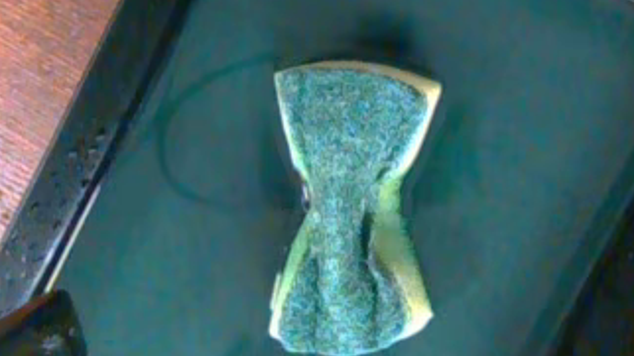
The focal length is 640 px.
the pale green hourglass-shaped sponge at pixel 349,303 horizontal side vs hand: left
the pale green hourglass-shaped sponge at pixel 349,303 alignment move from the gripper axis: left by 1.6 cm, then down by 7.8 cm
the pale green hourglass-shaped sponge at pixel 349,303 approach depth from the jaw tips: 8.5 cm
